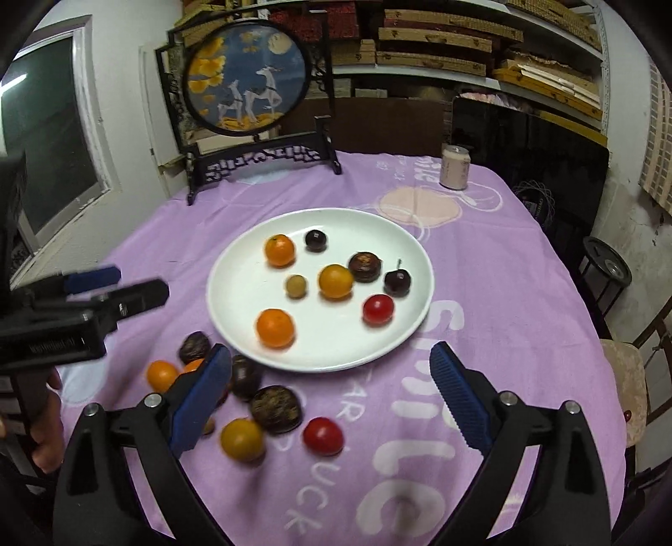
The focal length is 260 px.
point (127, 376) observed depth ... 8.3 inches
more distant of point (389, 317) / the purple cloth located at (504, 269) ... The purple cloth located at (504, 269)
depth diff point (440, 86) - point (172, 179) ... -15.0 inches
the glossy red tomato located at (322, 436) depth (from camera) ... 6.4 inches
